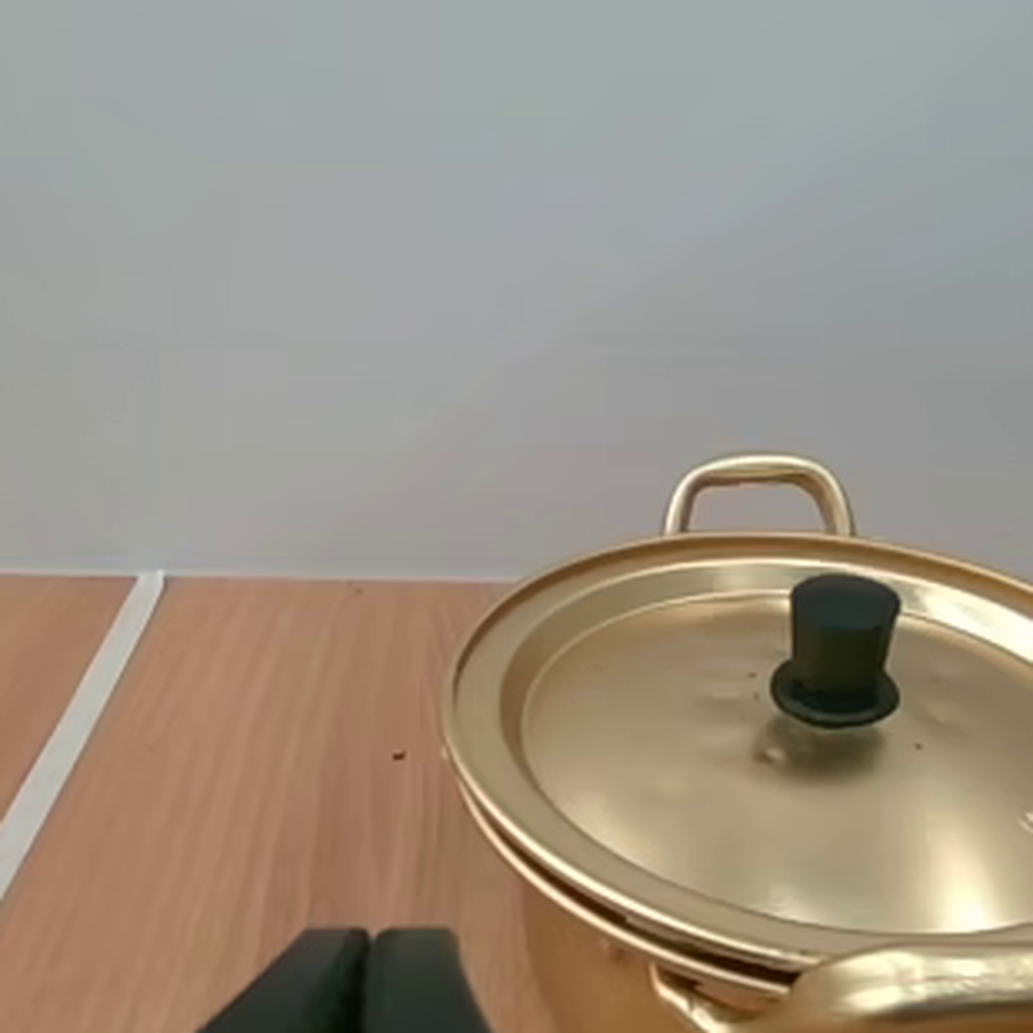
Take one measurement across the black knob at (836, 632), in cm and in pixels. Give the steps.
Real size ≈ 3.3 cm
Edge pixels: (833, 728), (838, 575)
Size in pixels = √((838 - 833)² + (728 - 575)²) = 153 px
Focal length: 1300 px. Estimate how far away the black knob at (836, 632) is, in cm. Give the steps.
Distance = focal length × real size / size in pixels = 1300 × 3.3 / 153 = 28.0 cm
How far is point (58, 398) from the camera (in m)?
0.47
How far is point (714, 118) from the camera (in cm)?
41.0
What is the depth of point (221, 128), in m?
0.41
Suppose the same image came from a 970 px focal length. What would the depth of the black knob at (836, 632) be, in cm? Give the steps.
Distance = focal length × real size / size in pixels = 970 × 3.3 / 153 = 20.9 cm
